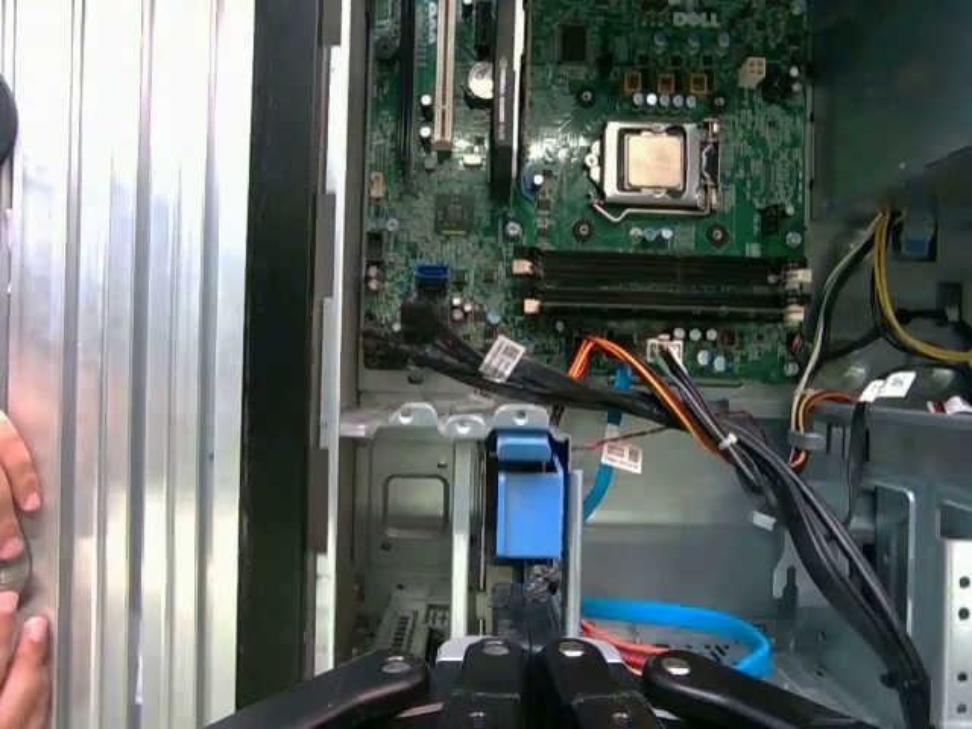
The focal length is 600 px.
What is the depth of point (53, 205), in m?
0.344
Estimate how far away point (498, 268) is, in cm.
33.0
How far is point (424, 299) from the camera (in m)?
0.327
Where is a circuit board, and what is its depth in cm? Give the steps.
Position in the image: (635, 219)
Opposite edges: (369, 186), (803, 191)
Size in pixels = sqrt((803 - 369)^2 + (191 - 186)^2) = 434 px
Physical size ≈ 24.1 cm
Depth = focal length * physical size / size in pixels = 600 * 24.1 / 434 = 33.3 cm
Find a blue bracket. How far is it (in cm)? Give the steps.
Position in the image: (532, 482)
Opposite edges: (531, 432), (531, 558)
Size in pixels = 558 - 432 = 126 px
Physical size ≈ 4.0 cm
Depth = focal length * physical size / size in pixels = 600 * 4.0 / 126 = 19.0 cm
